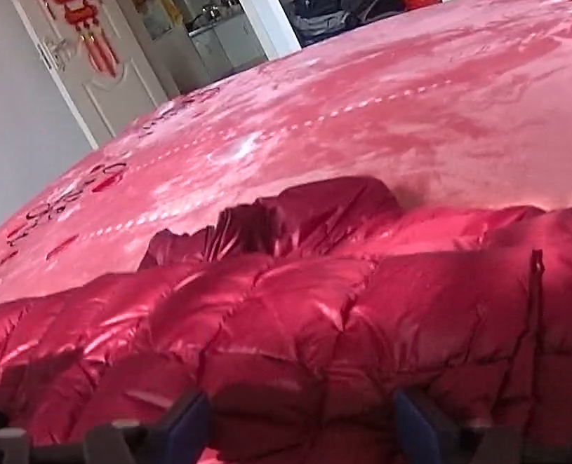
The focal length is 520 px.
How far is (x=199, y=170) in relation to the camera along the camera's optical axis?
0.626 metres

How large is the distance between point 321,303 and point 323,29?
7.574 ft

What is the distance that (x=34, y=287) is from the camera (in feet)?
1.802

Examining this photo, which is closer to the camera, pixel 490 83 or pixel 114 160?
pixel 490 83

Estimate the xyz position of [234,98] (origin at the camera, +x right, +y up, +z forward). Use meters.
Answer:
(-0.113, 0.291, 1.109)

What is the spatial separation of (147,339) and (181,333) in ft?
0.055

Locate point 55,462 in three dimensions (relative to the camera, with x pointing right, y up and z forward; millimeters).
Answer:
(-41, -40, 79)

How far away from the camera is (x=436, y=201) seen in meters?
0.322

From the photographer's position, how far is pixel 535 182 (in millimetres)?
292

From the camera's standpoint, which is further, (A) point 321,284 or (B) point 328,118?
(B) point 328,118

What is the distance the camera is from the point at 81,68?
2.488 metres

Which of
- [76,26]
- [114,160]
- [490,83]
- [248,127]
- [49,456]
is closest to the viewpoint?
[49,456]

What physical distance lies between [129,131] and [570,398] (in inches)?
59.02

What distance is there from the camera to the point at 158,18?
12.818 ft

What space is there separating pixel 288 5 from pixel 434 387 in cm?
245.8

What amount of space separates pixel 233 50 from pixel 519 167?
4271 mm

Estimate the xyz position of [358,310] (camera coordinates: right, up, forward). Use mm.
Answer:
(25, -27, 178)

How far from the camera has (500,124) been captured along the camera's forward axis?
0.381 metres

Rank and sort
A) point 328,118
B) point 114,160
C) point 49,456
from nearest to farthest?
point 49,456 < point 328,118 < point 114,160

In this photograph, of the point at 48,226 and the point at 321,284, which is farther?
the point at 48,226

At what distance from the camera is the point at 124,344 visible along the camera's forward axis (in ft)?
0.642

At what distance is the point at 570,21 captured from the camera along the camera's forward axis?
0.557 metres

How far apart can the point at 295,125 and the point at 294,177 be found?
165mm
